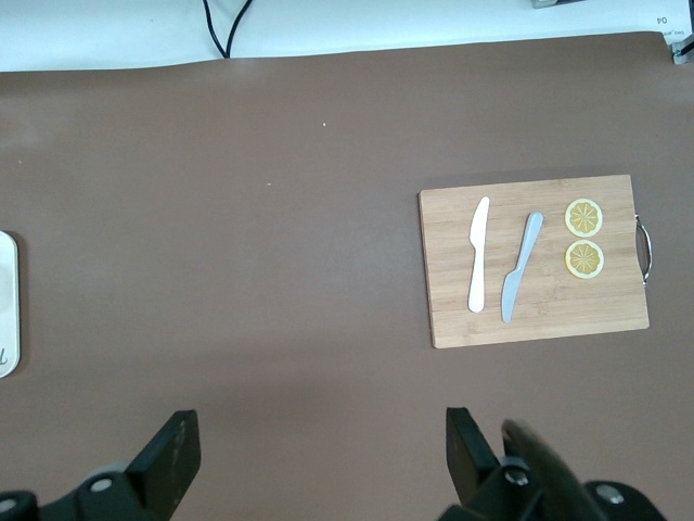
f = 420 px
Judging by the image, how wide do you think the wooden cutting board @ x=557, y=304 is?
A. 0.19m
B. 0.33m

B. 0.33m

